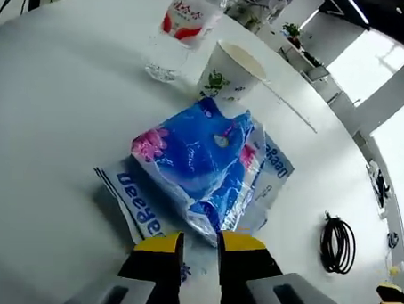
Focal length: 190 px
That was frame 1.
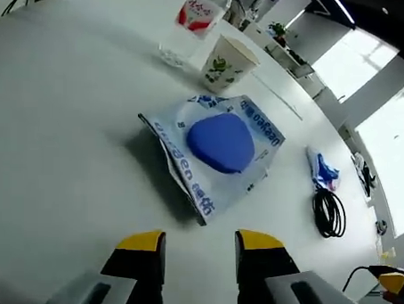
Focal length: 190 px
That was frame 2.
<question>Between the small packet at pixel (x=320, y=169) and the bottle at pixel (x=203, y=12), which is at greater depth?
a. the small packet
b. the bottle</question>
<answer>a</answer>
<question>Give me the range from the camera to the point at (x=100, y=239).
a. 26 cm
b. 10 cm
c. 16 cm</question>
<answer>b</answer>
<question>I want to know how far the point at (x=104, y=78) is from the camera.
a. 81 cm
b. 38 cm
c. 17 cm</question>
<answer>c</answer>
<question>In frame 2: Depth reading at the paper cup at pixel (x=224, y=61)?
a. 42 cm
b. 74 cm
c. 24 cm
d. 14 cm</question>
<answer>c</answer>
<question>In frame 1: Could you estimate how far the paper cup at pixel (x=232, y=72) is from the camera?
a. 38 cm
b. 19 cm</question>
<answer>b</answer>
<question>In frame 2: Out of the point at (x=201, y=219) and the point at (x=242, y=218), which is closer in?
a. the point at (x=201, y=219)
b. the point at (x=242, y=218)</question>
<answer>a</answer>
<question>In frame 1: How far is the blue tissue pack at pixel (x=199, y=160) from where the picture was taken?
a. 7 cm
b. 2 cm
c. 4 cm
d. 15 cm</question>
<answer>d</answer>
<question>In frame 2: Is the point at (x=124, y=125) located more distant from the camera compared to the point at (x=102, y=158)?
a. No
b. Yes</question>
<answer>b</answer>
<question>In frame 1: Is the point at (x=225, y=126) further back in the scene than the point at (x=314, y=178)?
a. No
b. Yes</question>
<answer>a</answer>
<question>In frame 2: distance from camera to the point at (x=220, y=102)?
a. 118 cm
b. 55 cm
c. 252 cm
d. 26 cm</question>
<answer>d</answer>
